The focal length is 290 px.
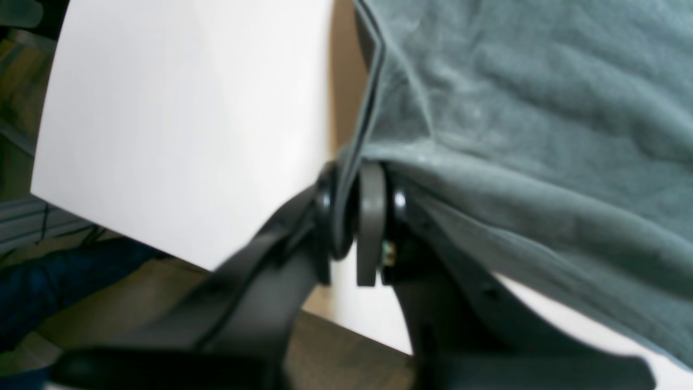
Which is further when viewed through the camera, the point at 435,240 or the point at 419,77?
the point at 419,77

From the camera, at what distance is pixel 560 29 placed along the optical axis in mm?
130

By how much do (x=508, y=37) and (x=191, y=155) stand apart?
0.179 meters

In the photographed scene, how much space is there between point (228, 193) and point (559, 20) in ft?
0.617

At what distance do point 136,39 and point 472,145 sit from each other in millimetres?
200

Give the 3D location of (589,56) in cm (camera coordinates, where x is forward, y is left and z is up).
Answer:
(12.8, -10.4, 6.2)

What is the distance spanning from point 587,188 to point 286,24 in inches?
6.74

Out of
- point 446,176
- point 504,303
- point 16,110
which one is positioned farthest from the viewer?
point 16,110

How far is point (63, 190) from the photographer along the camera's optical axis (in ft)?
0.626

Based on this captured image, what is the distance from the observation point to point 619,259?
13.5 centimetres

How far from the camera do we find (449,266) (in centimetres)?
6.9

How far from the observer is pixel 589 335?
14.6 centimetres

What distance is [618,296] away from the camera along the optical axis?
0.139 metres

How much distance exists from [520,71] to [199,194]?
0.182 meters

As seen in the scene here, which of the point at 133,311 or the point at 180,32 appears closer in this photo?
the point at 180,32

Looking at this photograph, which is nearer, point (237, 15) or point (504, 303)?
point (504, 303)

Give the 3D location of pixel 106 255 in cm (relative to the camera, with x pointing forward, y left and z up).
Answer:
(81.6, 68.8, -16.2)

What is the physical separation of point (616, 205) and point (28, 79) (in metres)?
1.692

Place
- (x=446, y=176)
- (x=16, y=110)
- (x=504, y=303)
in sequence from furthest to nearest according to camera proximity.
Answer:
(x=16, y=110) > (x=446, y=176) > (x=504, y=303)

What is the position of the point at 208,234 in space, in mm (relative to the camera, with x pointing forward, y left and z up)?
(178, 87, -22)

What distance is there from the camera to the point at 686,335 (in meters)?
0.133

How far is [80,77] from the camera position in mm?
180

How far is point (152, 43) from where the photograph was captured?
17.0cm
